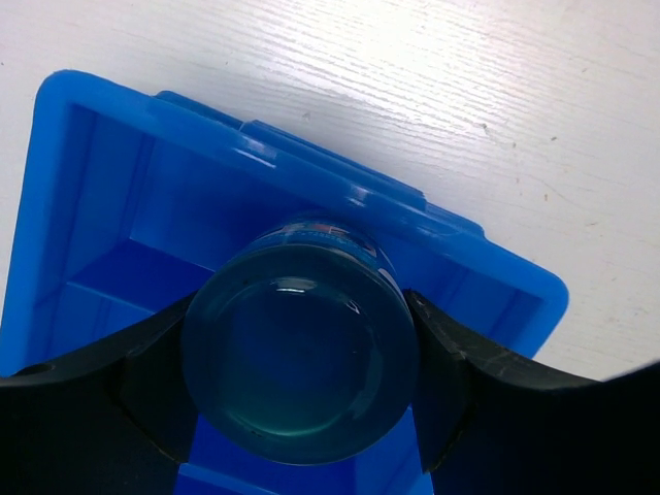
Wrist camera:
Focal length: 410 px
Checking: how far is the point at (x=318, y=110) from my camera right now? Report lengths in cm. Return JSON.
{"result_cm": 20.6}
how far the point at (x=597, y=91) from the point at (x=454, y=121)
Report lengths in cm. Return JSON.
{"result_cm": 7.1}
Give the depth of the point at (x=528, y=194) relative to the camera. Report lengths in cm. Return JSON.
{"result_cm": 21.8}
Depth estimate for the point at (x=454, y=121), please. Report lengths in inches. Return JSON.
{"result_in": 8.1}
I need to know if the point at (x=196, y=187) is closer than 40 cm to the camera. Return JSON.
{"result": true}
